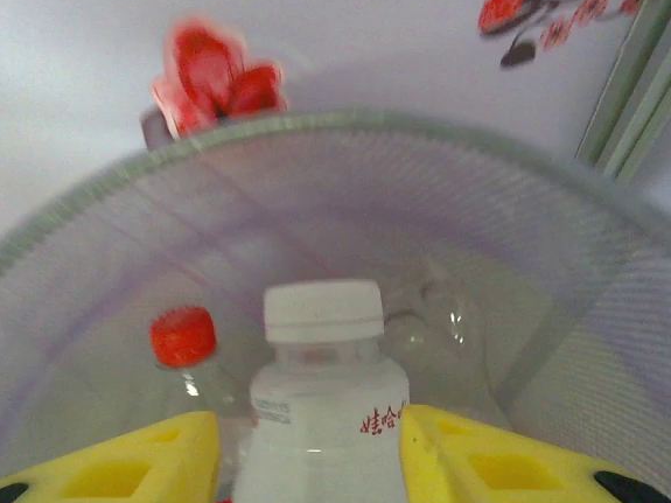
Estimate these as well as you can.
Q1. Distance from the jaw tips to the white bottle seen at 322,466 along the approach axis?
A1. ~0.015m

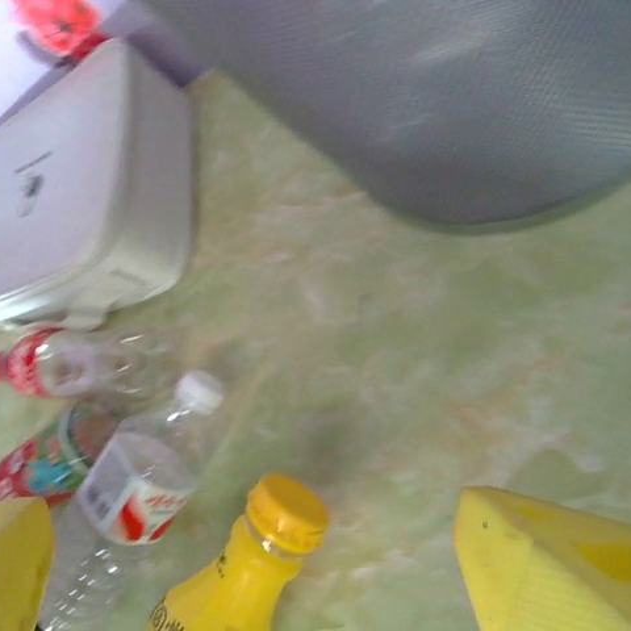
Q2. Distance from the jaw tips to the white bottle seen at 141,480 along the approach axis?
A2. ~0.191m

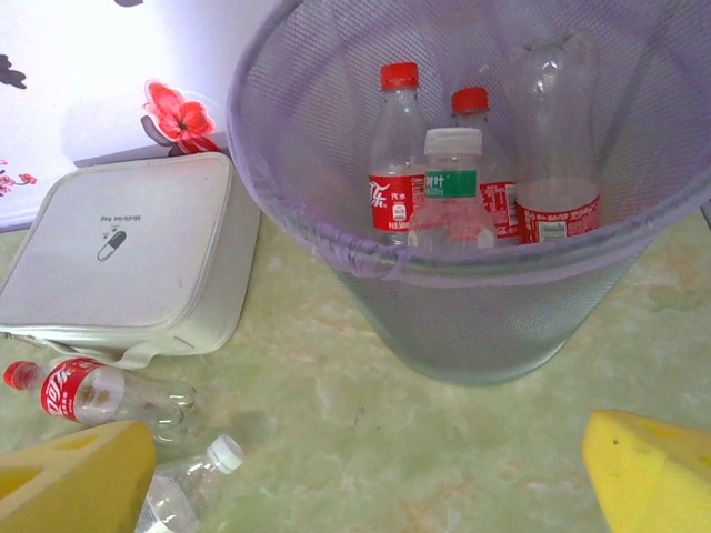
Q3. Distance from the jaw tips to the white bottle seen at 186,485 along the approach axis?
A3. ~0.222m

